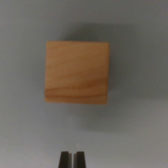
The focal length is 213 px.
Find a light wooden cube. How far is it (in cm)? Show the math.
Location: (76, 72)
Opposite edges: (45, 71), (108, 73)
Span in the image = √((108 - 45)² + (73 - 71)²) = 63 px
Real span ≈ 4.3 cm
Depth = focal length × real span / span in the image = 213 × 4.3 / 63 = 14.5 cm
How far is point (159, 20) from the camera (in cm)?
18.5
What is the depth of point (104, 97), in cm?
14.7
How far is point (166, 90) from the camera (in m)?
0.189
